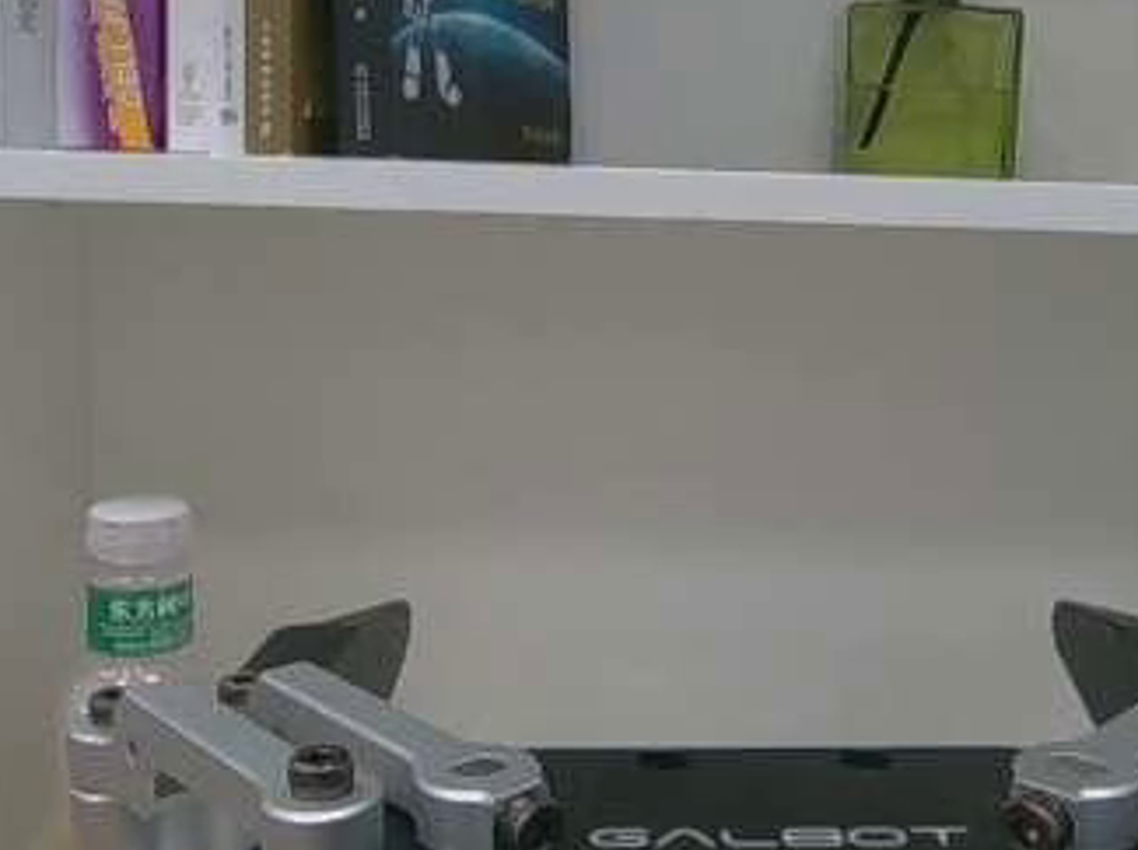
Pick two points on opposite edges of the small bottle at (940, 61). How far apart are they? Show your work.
True span ≈ 8.9 cm
Endpoints: (846, 58), (1021, 65)
Apparent span = √((1021 - 846)² + (65 - 58)²) = 175 px
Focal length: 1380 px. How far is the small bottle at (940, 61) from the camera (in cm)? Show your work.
Distance from the camera = focal length · true span / apparent span = 1380 · 8.9 / 175 = 70.2 cm
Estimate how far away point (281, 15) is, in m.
0.538
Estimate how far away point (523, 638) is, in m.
0.769
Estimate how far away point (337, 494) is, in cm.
75.8
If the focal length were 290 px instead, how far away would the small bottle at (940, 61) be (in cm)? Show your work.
Distance from the camera = focal length · true span / apparent span = 290 · 8.9 / 175 = 14.7 cm
